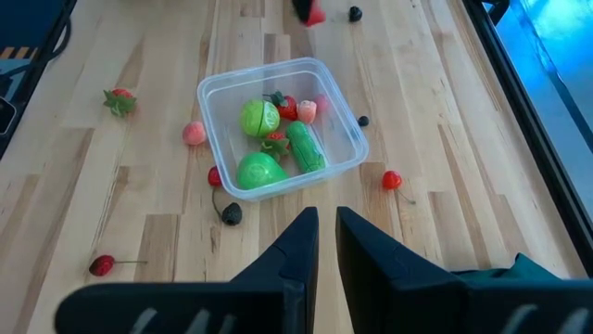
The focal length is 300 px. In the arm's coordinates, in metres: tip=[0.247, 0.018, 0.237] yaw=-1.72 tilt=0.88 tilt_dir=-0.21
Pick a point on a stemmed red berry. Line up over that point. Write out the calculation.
Stemmed red berry: at (102, 265)
Going straight down, the gripper lands at: (289, 299)
Gap right in the image ≈ -0.199 m
Gap up in the image ≈ 0.027 m
Image right, in the arm's axes = (cos(yaw), sin(yaw)) = (cos(-1.72), sin(-1.72)) = (-0.149, -0.989)
Image up, in the arm's axes = (-sin(yaw), cos(yaw)) = (0.989, -0.149)
Move = gap right · image right + gap up · image up = -0.199 · (-0.149, -0.989) + 0.027 · (0.989, -0.149) = (0.056, 0.193) m
Goal = tip + move = (0.247, 0.018) + (0.056, 0.193) = (0.303, 0.211) m
Distance to move = √(0.056² + 0.193²) = 0.201 m
Lined up before moving (within 0.02 m)? 0.201 ≥ 0.02, so no
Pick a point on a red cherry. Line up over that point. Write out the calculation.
Red cherry: at (392, 179)
Going straight down, the gripper lands at: (289, 299)
Gap right in the image ≈ 0.129 m
Gap up in the image ≈ 0.144 m
Image right, in the arm's axes = (cos(yaw), sin(yaw)) = (cos(-1.72), sin(-1.72)) = (-0.149, -0.989)
Image up, in the arm's axes = (-sin(yaw), cos(yaw)) = (0.989, -0.149)
Move = gap right · image right + gap up · image up = 0.129 · (-0.149, -0.989) + 0.144 · (0.989, -0.149) = (0.123, -0.149) m
Goal = tip + move = (0.247, 0.018) + (0.123, -0.149) = (0.370, -0.131) m
Distance to move = √(0.123² + (-0.149)²) = 0.193 m
Lined up before moving (within 0.02 m)? 0.193 ≥ 0.02, so no
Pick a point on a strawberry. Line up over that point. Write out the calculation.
Strawberry: at (118, 100)
Going straight down, the gripper lands at: (289, 299)
Gap right in the image ≈ -0.238 m
Gap up in the image ≈ 0.235 m
Image right, in the arm's axes = (cos(yaw), sin(yaw)) = (cos(-1.72), sin(-1.72)) = (-0.149, -0.989)
Image up, in the arm's axes = (-sin(yaw), cos(yaw)) = (0.989, -0.149)
Move = gap right · image right + gap up · image up = -0.238 · (-0.149, -0.989) + 0.235 · (0.989, -0.149) = (0.268, 0.200) m
Goal = tip + move = (0.247, 0.018) + (0.268, 0.200) = (0.515, 0.218) m
Distance to move = √(0.268² + 0.200²) = 0.334 m
Lined up before moving (within 0.02 m)? 0.334 ≥ 0.02, so no
